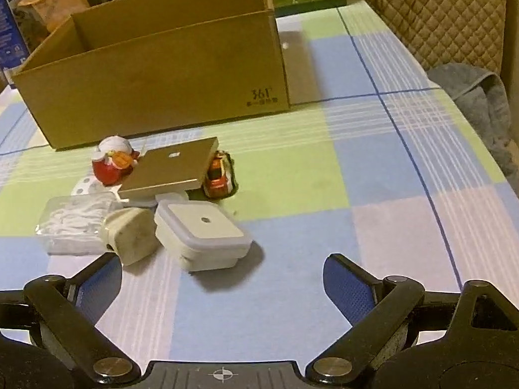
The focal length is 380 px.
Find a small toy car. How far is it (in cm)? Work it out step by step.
Position in the image: (217, 173)
Endpoints: (207, 172), (236, 182)
Span in pixels = √((236 - 207)² + (182 - 172)²) = 31 px
Physical span ≈ 3.1 cm
Depth = focal length × physical span / span in pixels = 380 × 3.1 / 31 = 38.0 cm
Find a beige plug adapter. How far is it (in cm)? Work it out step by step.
Position in the image: (133, 232)
Endpoints: (118, 209), (145, 257)
Span in pixels = √((145 - 118)² + (257 - 209)²) = 55 px
Physical span ≈ 4.8 cm
Depth = focal length × physical span / span in pixels = 380 × 4.8 / 55 = 33.2 cm
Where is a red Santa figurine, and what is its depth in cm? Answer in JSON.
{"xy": [113, 160], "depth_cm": 37.2}
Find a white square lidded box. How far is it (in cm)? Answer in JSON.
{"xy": [201, 232], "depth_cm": 27.8}
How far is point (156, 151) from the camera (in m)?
0.411
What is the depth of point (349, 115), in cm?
40.7
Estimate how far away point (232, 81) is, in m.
0.411
